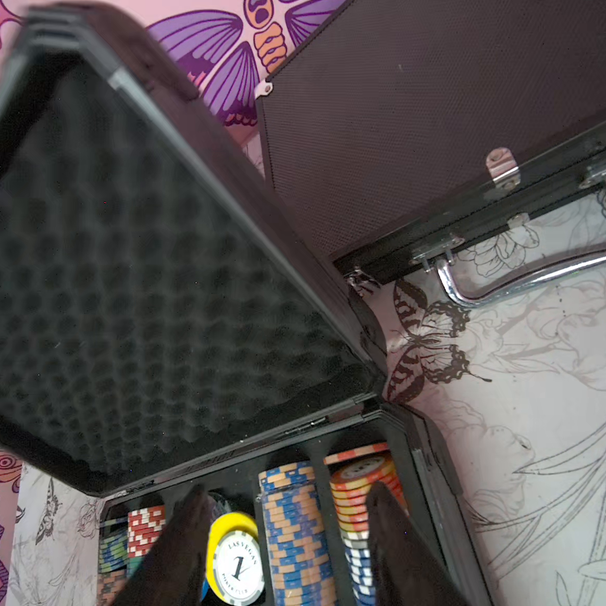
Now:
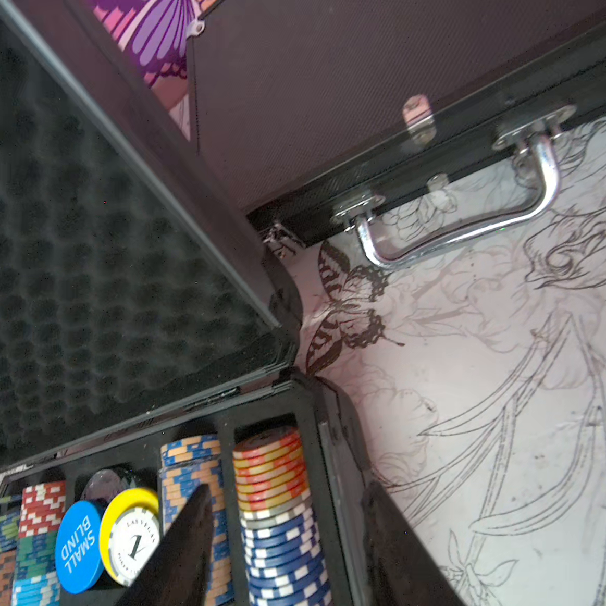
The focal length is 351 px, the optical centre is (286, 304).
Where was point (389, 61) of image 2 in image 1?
[466, 114]
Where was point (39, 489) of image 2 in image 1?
[144, 513]
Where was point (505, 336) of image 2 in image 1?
[603, 374]
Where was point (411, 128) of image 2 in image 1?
[496, 179]
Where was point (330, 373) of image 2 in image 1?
[414, 406]
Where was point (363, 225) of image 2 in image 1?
[443, 266]
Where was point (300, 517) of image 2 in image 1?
hidden
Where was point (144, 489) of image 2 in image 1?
[240, 513]
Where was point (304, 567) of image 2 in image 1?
hidden
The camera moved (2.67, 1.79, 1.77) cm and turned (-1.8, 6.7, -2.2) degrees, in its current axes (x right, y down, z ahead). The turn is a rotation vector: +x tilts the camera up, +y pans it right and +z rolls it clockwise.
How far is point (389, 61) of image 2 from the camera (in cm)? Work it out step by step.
In image 1: (466, 114)
Lens distortion: small, but non-square pixels can throw off triangulation
Depth ≈ 18.6 cm
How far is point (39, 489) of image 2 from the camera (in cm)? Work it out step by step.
In image 1: (144, 513)
Lens distortion: small, but non-square pixels can throw off triangulation
Depth ≈ 26.1 cm
